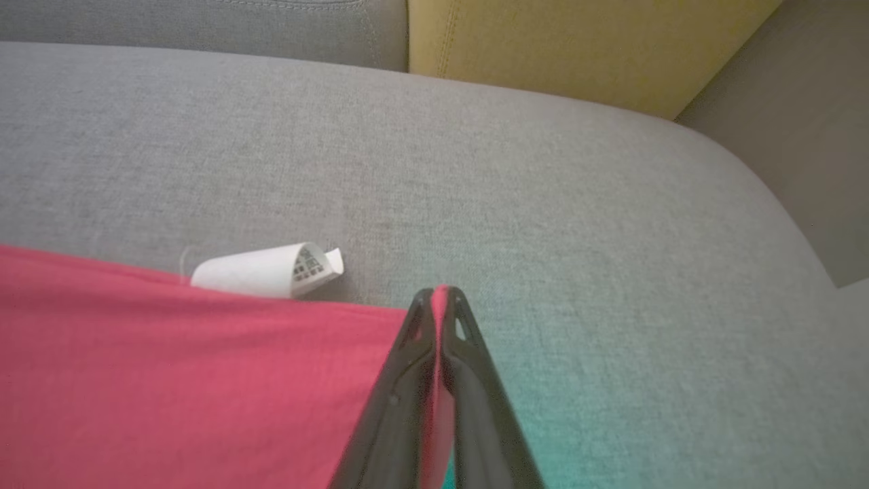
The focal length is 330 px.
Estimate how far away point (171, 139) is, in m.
0.143
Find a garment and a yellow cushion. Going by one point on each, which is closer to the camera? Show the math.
Garment: at (179, 386), depth ≈ 9.7 cm
Yellow cushion: at (626, 53), depth ≈ 29.0 cm
Compare the depths: 9.7 < 29.0
Answer: garment
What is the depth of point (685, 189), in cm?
20.8
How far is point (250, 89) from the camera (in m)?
0.174
